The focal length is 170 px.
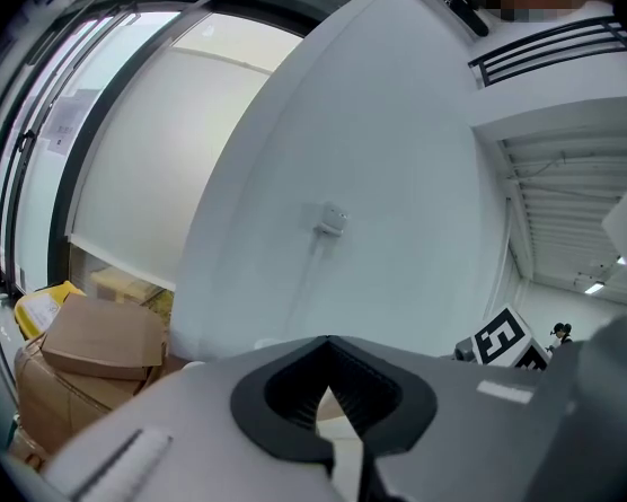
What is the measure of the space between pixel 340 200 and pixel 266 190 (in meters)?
0.23

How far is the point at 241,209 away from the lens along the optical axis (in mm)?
448

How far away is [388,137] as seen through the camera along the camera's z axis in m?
0.58

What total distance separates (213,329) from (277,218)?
1.253ft

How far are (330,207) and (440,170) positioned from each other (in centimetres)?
68.4

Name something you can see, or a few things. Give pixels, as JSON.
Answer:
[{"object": "window", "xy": [141, 161]}]

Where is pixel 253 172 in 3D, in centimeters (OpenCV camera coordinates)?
(-17.1, -22.0, 44.6)

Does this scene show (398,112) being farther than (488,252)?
No

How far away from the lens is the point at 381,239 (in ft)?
2.00

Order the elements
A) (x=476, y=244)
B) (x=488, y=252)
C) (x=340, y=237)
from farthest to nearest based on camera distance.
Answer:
1. (x=488, y=252)
2. (x=476, y=244)
3. (x=340, y=237)

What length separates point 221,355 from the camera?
456 millimetres

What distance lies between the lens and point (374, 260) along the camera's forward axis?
0.61m

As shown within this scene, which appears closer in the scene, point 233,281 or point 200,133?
point 233,281

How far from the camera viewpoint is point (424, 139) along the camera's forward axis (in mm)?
645

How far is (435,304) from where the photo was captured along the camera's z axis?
0.78 m

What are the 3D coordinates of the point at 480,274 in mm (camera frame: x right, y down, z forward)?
(1323, 185, 984)

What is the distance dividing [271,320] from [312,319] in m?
0.14

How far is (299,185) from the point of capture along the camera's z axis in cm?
49.6
